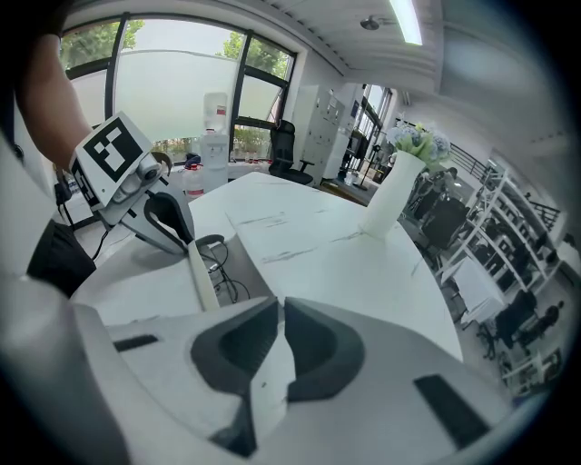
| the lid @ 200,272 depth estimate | 16.7 cm |
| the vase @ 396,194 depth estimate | 27.7 cm |
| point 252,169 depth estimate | 210.8 cm |
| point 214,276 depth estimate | 17.2 cm |
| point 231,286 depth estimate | 16.9 cm |
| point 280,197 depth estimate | 42.4 cm |
